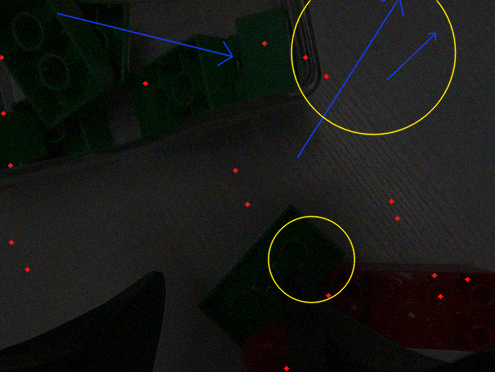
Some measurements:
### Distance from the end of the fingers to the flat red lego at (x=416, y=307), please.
approximately 7.7 cm

